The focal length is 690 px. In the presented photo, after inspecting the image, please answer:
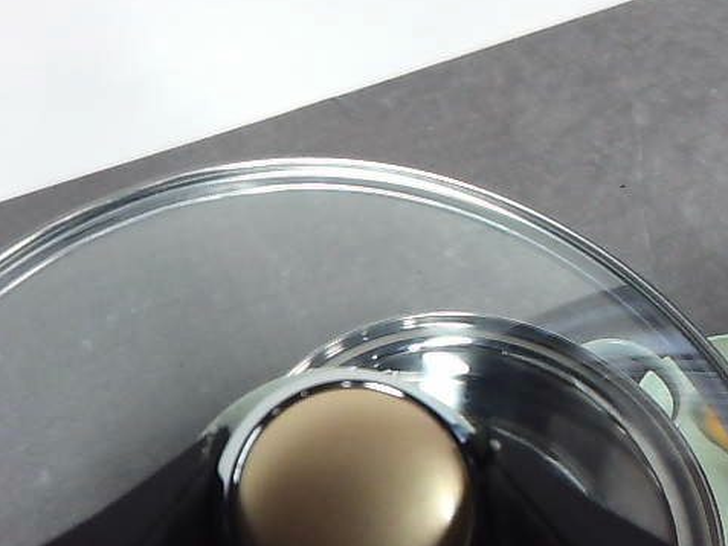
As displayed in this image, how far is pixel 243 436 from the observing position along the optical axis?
11.0 centimetres

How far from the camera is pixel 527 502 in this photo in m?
0.096

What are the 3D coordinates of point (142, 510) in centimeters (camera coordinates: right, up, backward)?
(-3.1, -3.3, -9.4)

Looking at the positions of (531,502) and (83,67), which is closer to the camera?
(531,502)

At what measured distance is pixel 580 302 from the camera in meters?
0.192

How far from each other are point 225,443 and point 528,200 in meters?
0.615

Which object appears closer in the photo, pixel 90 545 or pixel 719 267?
pixel 90 545

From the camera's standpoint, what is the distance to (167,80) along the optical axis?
2.347 ft

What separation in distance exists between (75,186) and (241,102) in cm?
19.9

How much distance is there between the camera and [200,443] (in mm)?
119

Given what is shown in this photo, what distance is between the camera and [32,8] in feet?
2.045

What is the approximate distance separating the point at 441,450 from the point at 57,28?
2.158ft

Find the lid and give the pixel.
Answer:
(154,324)

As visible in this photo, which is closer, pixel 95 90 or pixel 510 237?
pixel 510 237

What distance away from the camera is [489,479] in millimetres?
110

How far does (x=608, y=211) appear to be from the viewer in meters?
0.678

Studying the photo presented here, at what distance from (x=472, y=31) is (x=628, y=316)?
2.433 feet

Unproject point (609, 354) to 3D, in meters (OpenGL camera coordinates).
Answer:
(0.065, -0.022, -0.184)
